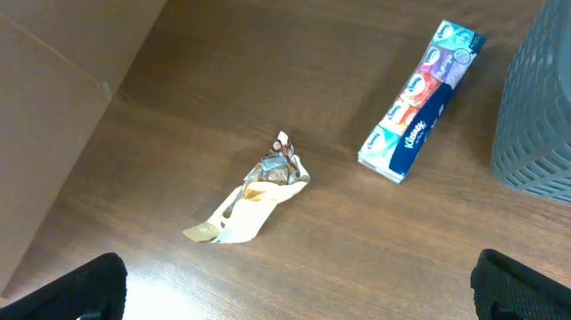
### If someone looks at this photo as it is, which side, left or right, should they search for the basket located at x=560, y=141?
right

### To centre the basket located at x=560, y=141 in the photo, should the camera be panned left or right?
right

